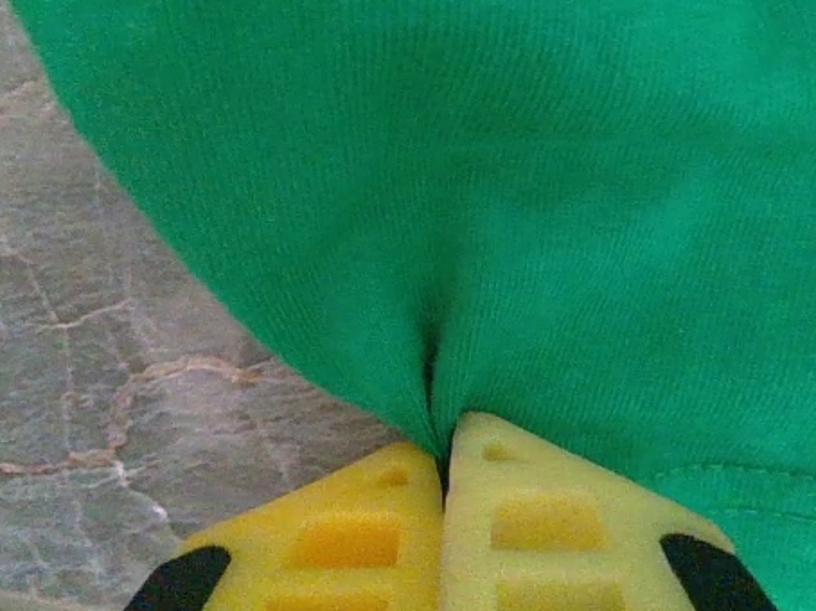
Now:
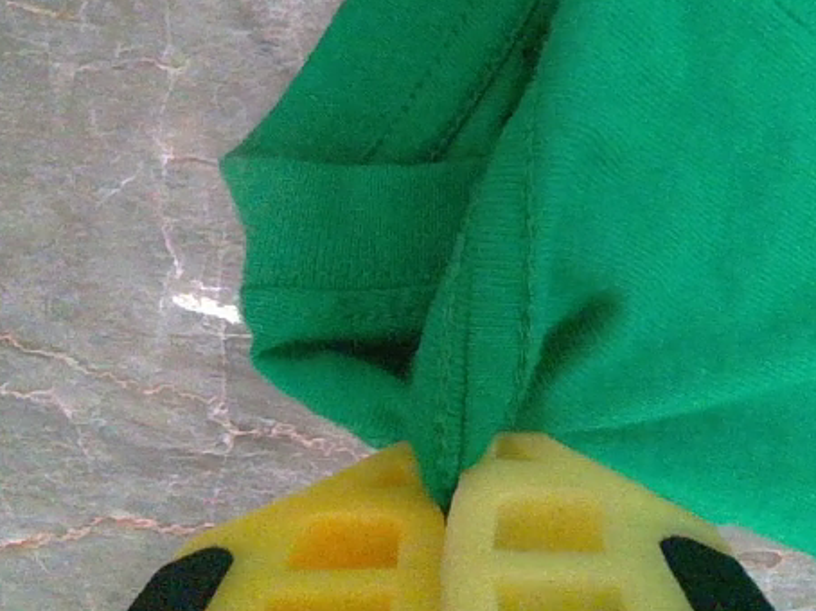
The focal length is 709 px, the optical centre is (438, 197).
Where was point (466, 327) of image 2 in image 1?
moved
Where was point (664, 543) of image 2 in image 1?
on the gripper
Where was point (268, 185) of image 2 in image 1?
moved
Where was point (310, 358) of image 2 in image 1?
moved
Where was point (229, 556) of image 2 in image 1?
on the gripper
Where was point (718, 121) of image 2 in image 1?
out of view
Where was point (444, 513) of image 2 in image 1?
on the gripper
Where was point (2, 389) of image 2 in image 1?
out of view
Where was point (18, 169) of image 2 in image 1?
out of view
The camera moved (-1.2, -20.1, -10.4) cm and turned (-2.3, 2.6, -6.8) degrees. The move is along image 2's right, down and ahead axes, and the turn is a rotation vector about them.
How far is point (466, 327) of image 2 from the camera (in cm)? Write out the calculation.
Match in image 1: it moved, so can't triangulate
Estimated depth: about 8.7 cm
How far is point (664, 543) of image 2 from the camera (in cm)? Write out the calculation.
Match in image 1: it moves with the camera, so can't triangulate
Estimated depth: about 6.2 cm
